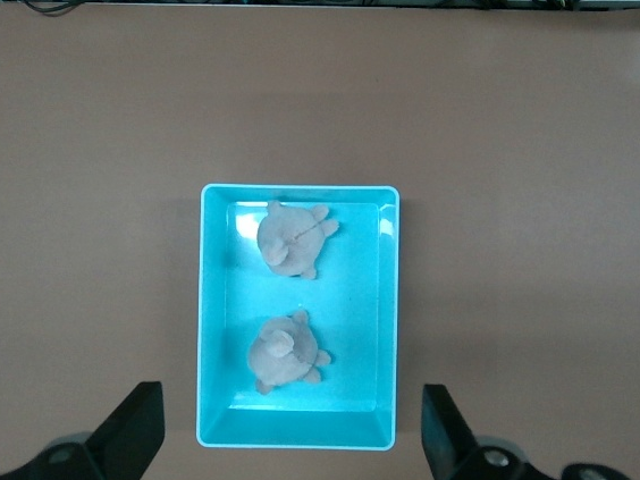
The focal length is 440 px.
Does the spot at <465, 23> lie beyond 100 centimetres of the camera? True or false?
False
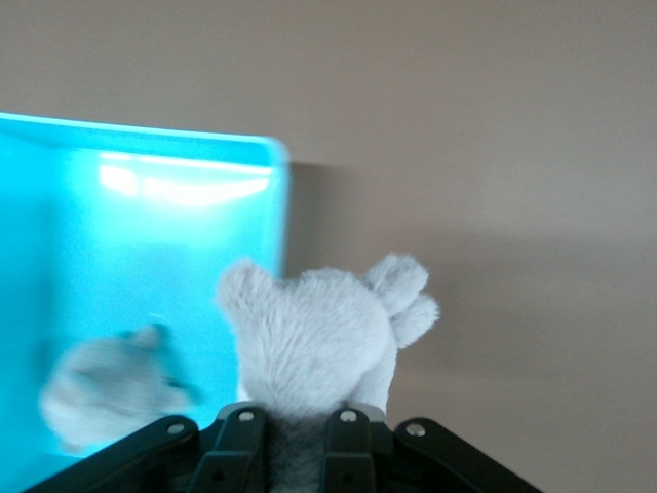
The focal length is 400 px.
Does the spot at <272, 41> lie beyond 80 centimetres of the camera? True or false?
False
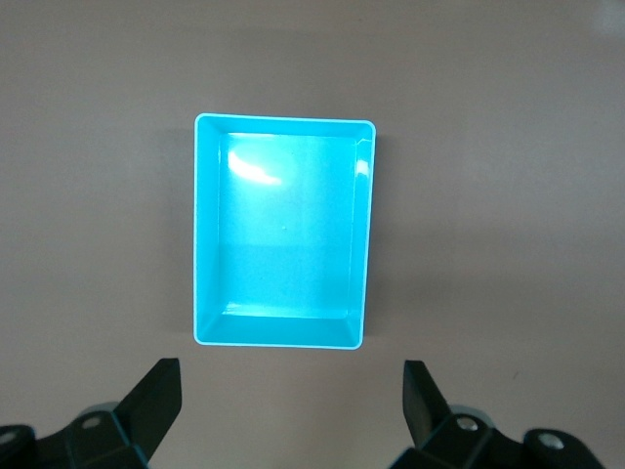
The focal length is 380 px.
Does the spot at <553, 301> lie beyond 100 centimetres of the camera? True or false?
False
